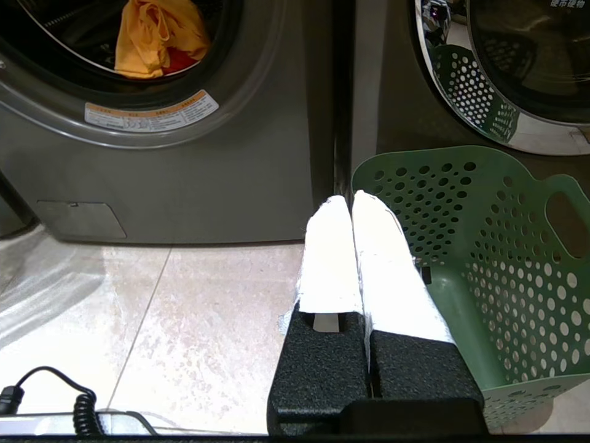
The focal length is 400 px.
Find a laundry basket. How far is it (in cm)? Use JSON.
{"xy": [512, 277], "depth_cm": 67.0}
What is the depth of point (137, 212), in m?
0.876
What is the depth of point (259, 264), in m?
0.933
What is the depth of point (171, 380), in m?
0.753
